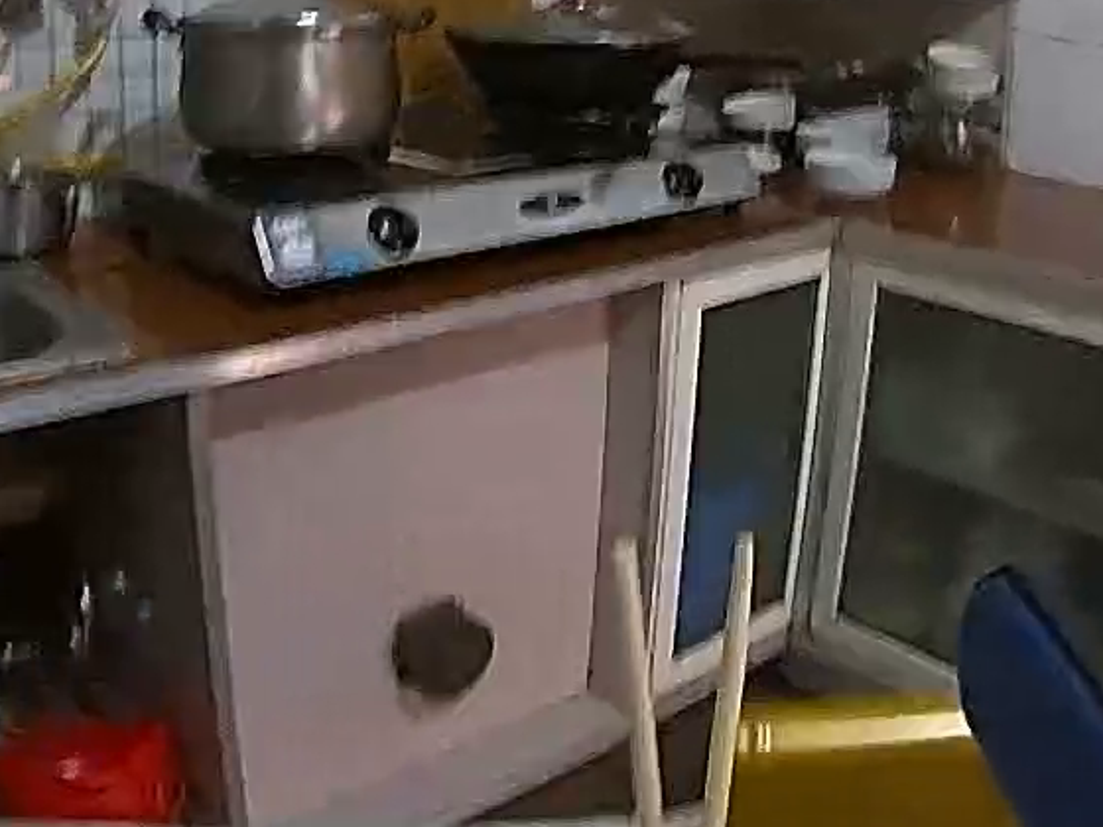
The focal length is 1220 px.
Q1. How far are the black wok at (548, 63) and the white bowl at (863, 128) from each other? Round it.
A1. roughly 0.69 meters

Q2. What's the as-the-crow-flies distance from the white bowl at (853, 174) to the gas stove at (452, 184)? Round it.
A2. roughly 0.70 meters

